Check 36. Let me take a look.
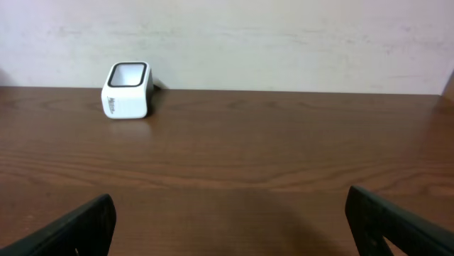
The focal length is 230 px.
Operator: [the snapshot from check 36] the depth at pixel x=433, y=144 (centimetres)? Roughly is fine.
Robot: Roughly 42 cm.
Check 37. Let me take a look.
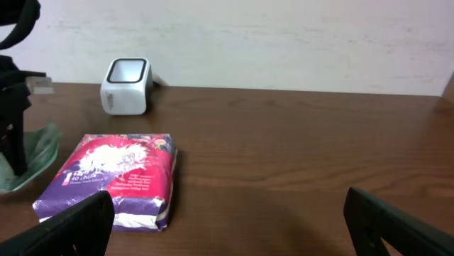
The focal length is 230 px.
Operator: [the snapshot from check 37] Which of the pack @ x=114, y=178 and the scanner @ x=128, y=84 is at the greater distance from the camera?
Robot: The scanner.
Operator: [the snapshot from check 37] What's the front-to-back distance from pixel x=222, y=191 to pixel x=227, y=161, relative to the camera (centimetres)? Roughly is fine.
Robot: Roughly 5 cm.
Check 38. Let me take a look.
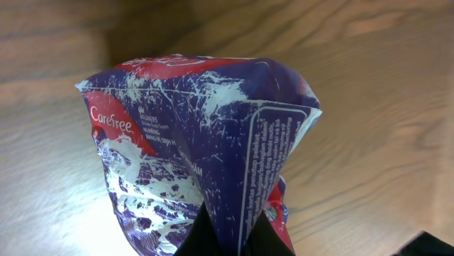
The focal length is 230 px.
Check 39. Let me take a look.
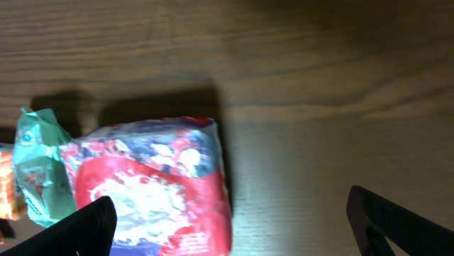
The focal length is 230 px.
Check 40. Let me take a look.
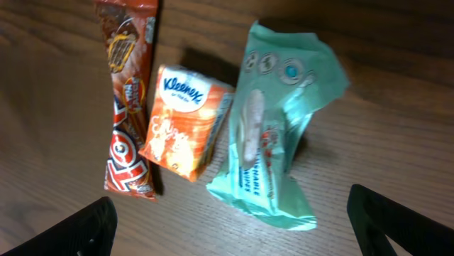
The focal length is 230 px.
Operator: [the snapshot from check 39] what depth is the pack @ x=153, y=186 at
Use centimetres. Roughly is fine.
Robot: Roughly 18 cm.
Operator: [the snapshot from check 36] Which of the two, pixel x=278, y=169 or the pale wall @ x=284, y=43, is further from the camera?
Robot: The pale wall @ x=284, y=43.
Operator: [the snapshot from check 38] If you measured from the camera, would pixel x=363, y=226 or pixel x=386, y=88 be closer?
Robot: Pixel x=386, y=88.
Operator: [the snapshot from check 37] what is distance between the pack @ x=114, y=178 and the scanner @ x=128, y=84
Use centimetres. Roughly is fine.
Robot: Roughly 26 cm.
